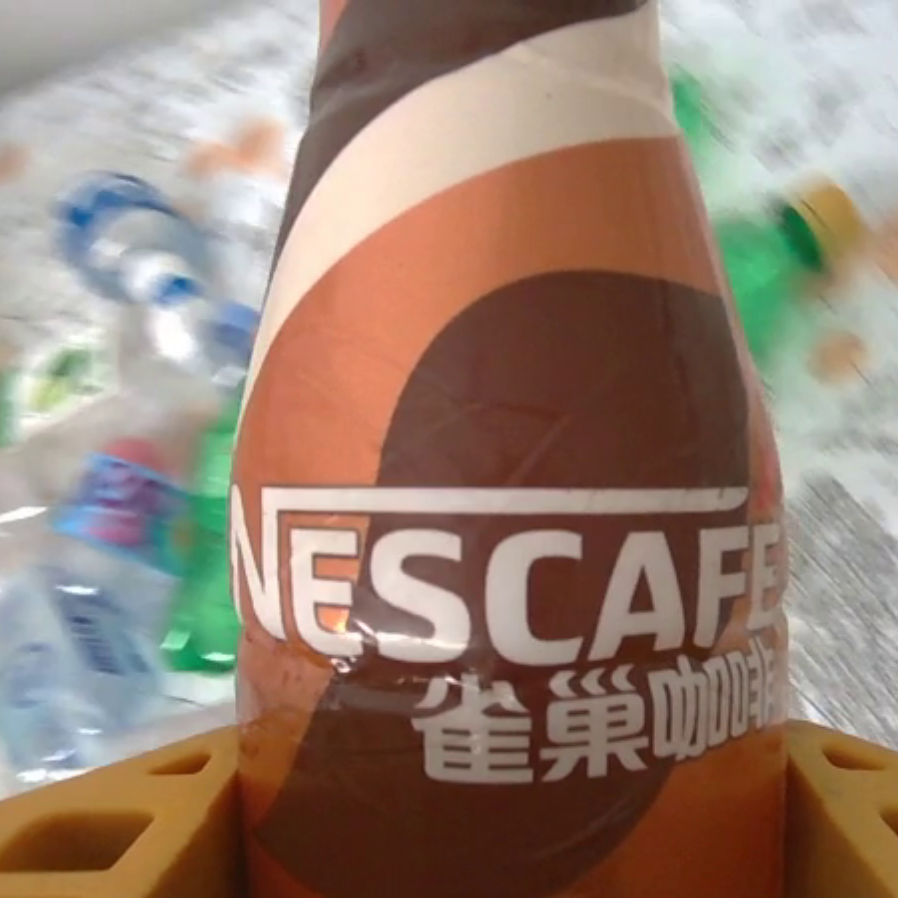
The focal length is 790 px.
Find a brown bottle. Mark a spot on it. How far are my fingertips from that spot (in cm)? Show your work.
Where the fingertips would meet: at (515, 763), depth ≈ 9.4 cm
Brown bottle: at (509, 402), depth ≈ 6.0 cm
Forward = object depth − fingertip depth = 6.0 − 9.4 = -3.4 cm
Right of the fingertips ≈ -0.1 cm
Down from the fingertips ≈ -4.0 cm
Distance = √(forward² + right² + down²) = √((-3.4)² + (-0.1)² + (-4.0)²) = 5.3 cm
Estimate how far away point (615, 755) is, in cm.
6.1
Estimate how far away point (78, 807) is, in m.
0.071
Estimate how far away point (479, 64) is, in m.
0.063
